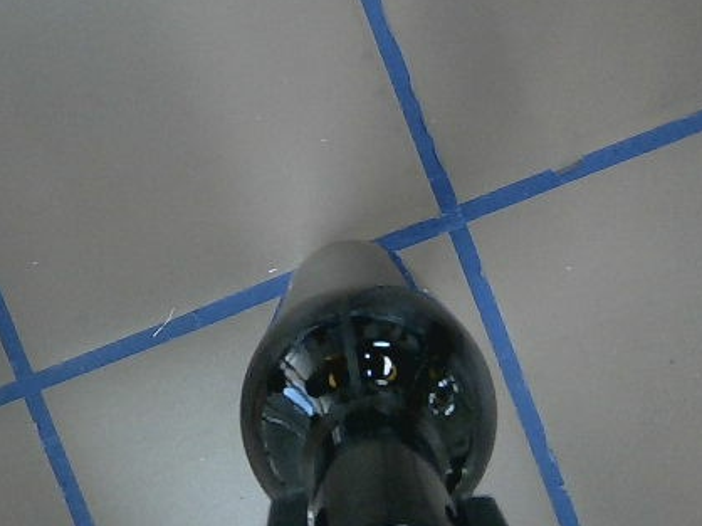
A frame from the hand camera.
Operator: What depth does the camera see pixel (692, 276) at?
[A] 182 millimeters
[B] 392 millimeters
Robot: B
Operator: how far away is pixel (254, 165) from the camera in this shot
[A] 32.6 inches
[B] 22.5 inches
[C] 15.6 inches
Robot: C
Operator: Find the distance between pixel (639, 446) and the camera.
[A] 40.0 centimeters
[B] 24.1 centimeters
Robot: A
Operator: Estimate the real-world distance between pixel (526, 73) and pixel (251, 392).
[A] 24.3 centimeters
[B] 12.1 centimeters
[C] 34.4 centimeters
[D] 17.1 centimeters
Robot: A
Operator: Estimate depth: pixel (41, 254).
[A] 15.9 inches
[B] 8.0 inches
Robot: A
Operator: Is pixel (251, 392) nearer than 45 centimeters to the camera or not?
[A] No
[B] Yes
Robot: B
